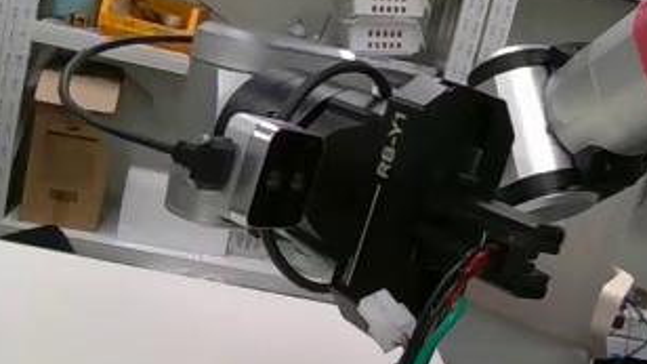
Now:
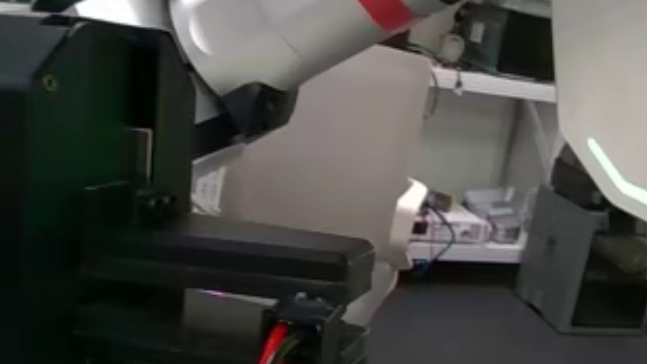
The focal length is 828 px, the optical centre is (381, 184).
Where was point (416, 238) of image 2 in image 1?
[613, 332]
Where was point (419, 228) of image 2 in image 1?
[617, 321]
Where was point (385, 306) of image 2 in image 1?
out of view
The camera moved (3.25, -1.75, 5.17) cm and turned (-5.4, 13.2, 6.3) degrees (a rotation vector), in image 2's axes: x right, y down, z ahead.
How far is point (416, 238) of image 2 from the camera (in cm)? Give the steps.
Same point in image 1: (613, 332)
Lens distortion: small
Without the rotation = (613, 332) rotated by (5.4, -13.2, -6.3) degrees = (425, 234)
Shift in x = 425 - 416 = 9 px, too small to triangulate
Depth: about 329.7 cm
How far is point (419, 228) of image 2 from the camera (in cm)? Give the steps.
Same point in image 1: (617, 321)
Lens distortion: small
Without the rotation = (617, 321) rotated by (5.4, -13.2, -6.3) degrees = (428, 223)
Shift in x = 428 - 419 = 9 px, too small to triangulate
Depth: about 330.0 cm
